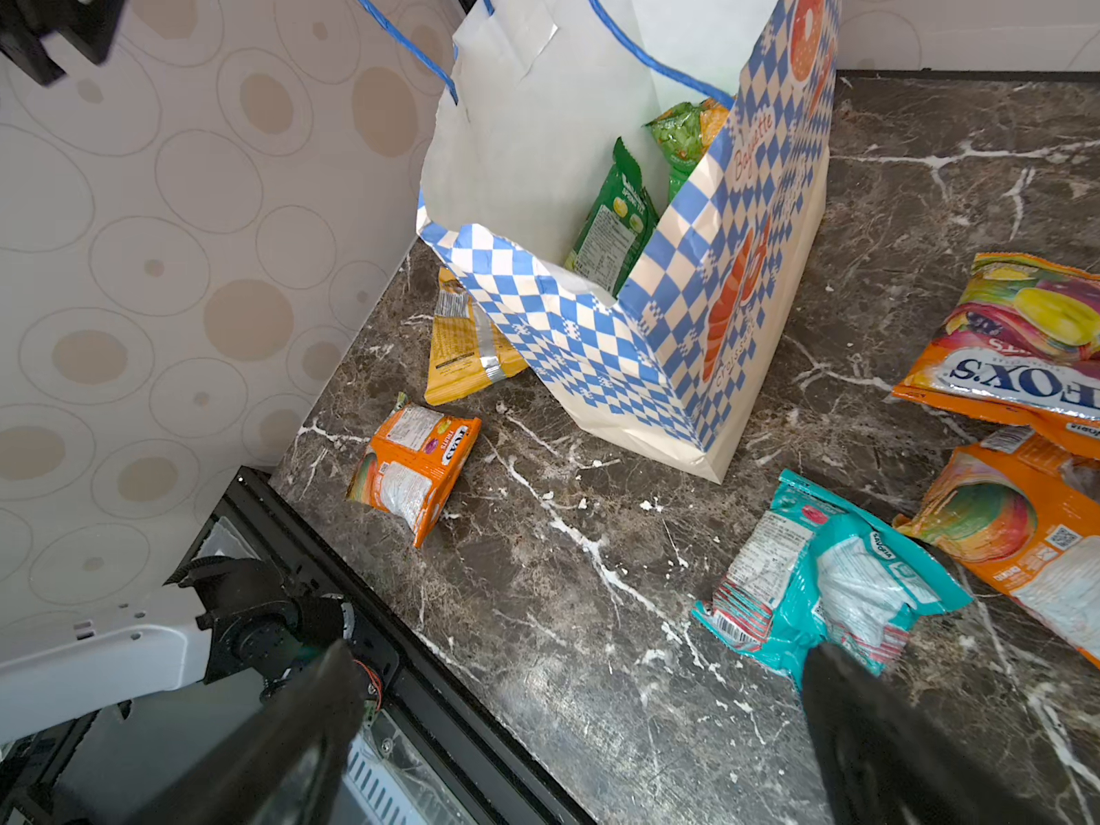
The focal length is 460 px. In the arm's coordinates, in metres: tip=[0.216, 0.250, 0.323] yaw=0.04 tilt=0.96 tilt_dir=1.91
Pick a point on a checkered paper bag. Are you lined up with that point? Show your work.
Checkered paper bag: pixel (654, 359)
Spot straight below the gripper: (737, 650)
Offset right in the picture: about 0.000 m
Offset up in the picture: about 0.115 m
Picture right, in the arm's axes = (cos(yaw), sin(yaw)) = (cos(0.04), sin(0.04)) = (0.999, 0.040)
Picture up, in the arm's axes = (-sin(yaw), cos(yaw)) = (-0.040, 0.999)
Move = offset right * picture right + offset up * picture up = 0.000 * (0.999, 0.040) + 0.115 * (-0.040, 0.999) = (-0.005, 0.115) m
Target = tip + move = (0.216, 0.250) + (-0.005, 0.115) = (0.211, 0.365) m
Distance to move = sqrt((-0.005)^2 + 0.115^2) = 0.115 m
Lined up (within 0.02 m)? 0.115 >= 0.02, so no
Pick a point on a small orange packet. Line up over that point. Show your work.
Small orange packet: pixel (421, 445)
Spot straight below the gripper: (737, 650)
Offset right in the picture: about -0.304 m
Offset up in the picture: about 0.182 m
Picture right, in the arm's axes = (cos(yaw), sin(yaw)) = (cos(0.04), sin(0.04)) = (0.999, 0.040)
Picture up, in the arm's axes = (-sin(yaw), cos(yaw)) = (-0.040, 0.999)
Move = offset right * picture right + offset up * picture up = -0.304 * (0.999, 0.040) + 0.182 * (-0.040, 0.999) = (-0.311, 0.170) m
Target = tip + move = (0.216, 0.250) + (-0.311, 0.170) = (-0.095, 0.420) m
Distance to move = sqrt((-0.311)^2 + 0.170^2) = 0.354 m
Lined up already (within 0.02 m)? 0.354 >= 0.02, so no
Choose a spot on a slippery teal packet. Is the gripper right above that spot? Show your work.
Slippery teal packet: pixel (824, 577)
Spot straight below the gripper: (737, 650)
Offset right in the picture: about 0.065 m
Offset up in the picture: about 0.043 m
Picture right, in the arm's axes = (cos(yaw), sin(yaw)) = (cos(0.04), sin(0.04)) = (0.999, 0.040)
Picture up, in the arm's axes = (-sin(yaw), cos(yaw)) = (-0.040, 0.999)
Move = offset right * picture right + offset up * picture up = 0.065 * (0.999, 0.040) + 0.043 * (-0.040, 0.999) = (0.063, 0.046) m
Target = tip + move = (0.216, 0.250) + (0.063, 0.046) = (0.279, 0.296) m
Distance to move = sqrt(0.063^2 + 0.046^2) = 0.078 m
Lined up (within 0.02 m)? 0.078 >= 0.02, so no
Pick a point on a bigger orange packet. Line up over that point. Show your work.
Bigger orange packet: pixel (1048, 345)
Spot straight below the gripper: (737, 650)
Offset right in the picture: about 0.231 m
Offset up in the picture: about 0.180 m
Picture right, in the arm's axes = (cos(yaw), sin(yaw)) = (cos(0.04), sin(0.04)) = (0.999, 0.040)
Picture up, in the arm's axes = (-sin(yaw), cos(yaw)) = (-0.040, 0.999)
Move = offset right * picture right + offset up * picture up = 0.231 * (0.999, 0.040) + 0.180 * (-0.040, 0.999) = (0.224, 0.189) m
Target = tip + move = (0.216, 0.250) + (0.224, 0.189) = (0.440, 0.439) m
Distance to move = sqrt(0.224^2 + 0.189^2) = 0.293 m
Lined up already (within 0.02 m)? 0.293 >= 0.02, so no
